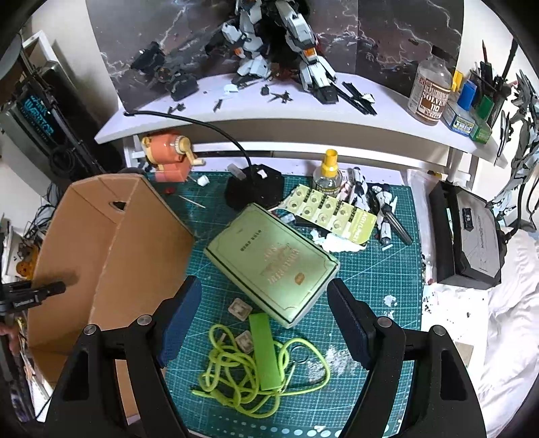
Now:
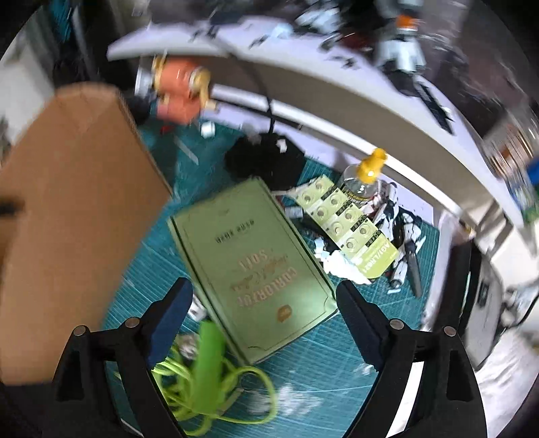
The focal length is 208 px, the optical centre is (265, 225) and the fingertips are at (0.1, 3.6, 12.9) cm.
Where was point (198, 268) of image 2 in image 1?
[235, 271]
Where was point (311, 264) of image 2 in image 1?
[306, 244]
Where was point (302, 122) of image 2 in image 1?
[272, 149]
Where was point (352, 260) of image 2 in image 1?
[343, 236]
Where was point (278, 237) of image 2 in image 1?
[279, 234]
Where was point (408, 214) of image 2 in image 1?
[377, 185]
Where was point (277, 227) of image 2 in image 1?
[276, 229]
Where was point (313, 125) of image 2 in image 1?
[280, 148]
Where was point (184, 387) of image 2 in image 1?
[250, 374]
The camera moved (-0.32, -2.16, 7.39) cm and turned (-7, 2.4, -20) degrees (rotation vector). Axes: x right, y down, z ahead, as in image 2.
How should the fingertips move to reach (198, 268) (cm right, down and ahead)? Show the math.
Match in image 1: (235, 271)
Lens distortion: small
With the camera's turn undone = (235, 271) rotated by (7, -2.4, 20) degrees = (217, 231)
Shift in y = 231 - 268 = -37 px
Pixels from centre = 231 - 225 = 6 px
Depth = (focal length * move down - pixels from centre * move ahead) / shift = (208 * (-2.16) - 6 * 7.39) / (-37) = (-449.28 - 44.34) / (-37) = -493.62 / (-37) = 13.3 cm
Right of the camera: about -4.5 cm
Down from the camera: about 2.9 cm
From the fingertips = (right, down, depth) - fingertips = (-4.5, 2.9, 13.3) - (0.1, 3.6, 12.9) = (-4.6, -0.7, 0.4) cm
If I closed now, would that point be between the fingertips? maybe
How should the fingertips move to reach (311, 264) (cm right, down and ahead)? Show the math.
Match in image 1: (306, 244)
Lens distortion: small
With the camera's turn undone = (306, 244) rotated by (7, -2.4, 20) degrees = (292, 230)
Shift in y = 230 - 264 = -34 px
Pixels from centre = 230 - 225 = 5 px
Depth = (focal length * move down - pixels from centre * move ahead) / shift = (208 * (-2.16) - 5 * 7.39) / (-34) = (-449.28 - 36.95) / (-34) = -486.23 / (-34) = 14.3 cm
Right of the camera: about 3.3 cm
Down from the camera: about 2.8 cm
From the fingertips = (right, down, depth) - fingertips = (3.3, 2.8, 14.3) - (0.1, 3.6, 12.9) = (3.2, -0.8, 1.4) cm
If I closed now, would that point be between the fingertips? no
